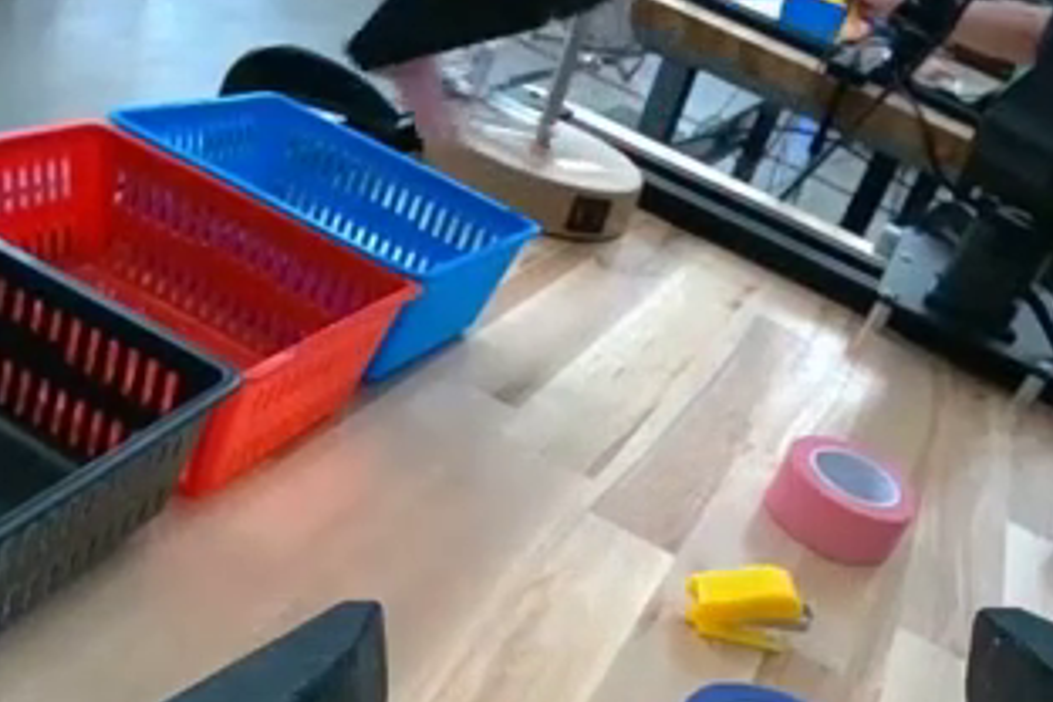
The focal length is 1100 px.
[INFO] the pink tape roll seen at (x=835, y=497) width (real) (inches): 2.2
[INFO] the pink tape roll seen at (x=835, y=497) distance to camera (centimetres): 45.6
